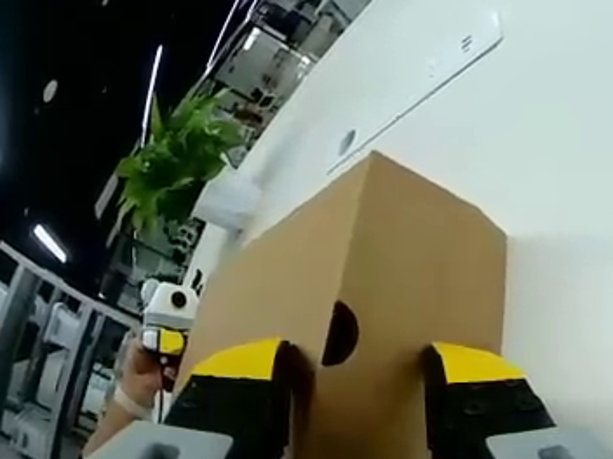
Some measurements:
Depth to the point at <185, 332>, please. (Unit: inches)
17.6 inches
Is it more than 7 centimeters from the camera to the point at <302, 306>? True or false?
true
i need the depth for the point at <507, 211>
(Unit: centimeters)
18.2 centimeters
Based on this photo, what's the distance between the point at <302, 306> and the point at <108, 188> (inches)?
213.5 inches
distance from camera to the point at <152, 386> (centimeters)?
45.7 centimeters
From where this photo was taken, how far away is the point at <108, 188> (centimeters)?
470.9 centimeters
